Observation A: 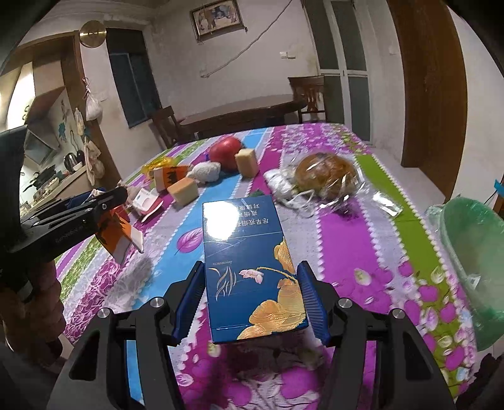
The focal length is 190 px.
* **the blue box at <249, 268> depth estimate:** 11.5 cm.
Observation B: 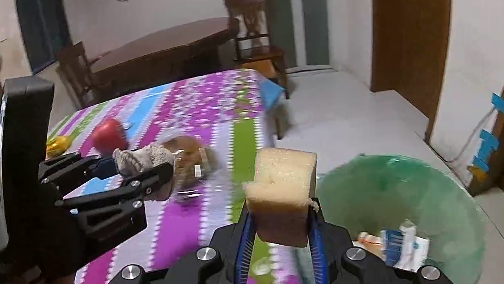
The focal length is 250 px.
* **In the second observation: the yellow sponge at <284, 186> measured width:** 2.8 cm.
